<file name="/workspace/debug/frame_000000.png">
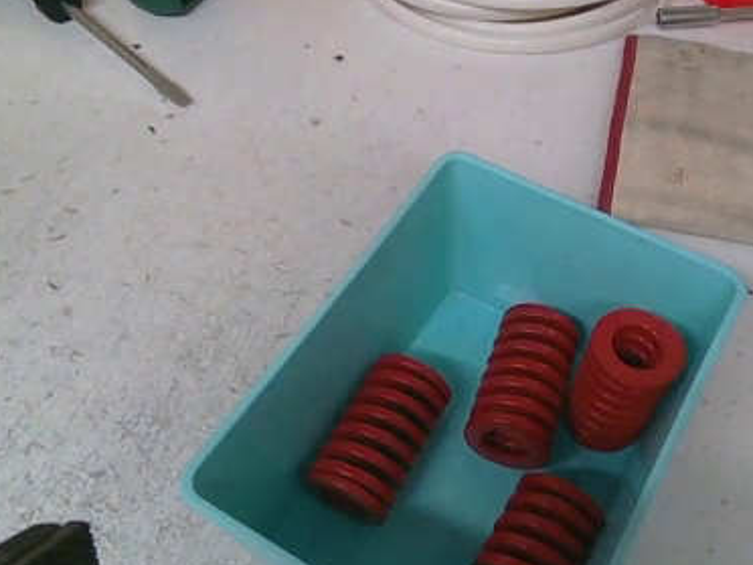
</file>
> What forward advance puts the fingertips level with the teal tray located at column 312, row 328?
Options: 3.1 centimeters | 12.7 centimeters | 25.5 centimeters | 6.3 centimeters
12.7 centimeters
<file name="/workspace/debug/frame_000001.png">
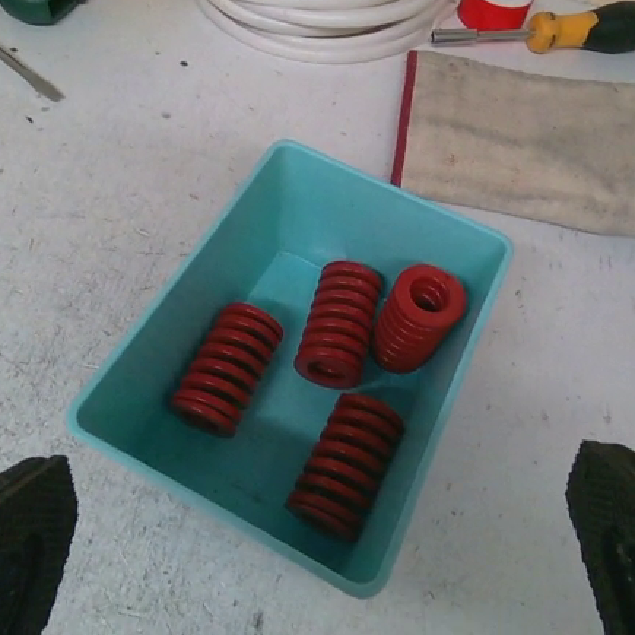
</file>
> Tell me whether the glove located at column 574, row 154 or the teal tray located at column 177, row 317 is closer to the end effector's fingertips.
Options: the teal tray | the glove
the teal tray
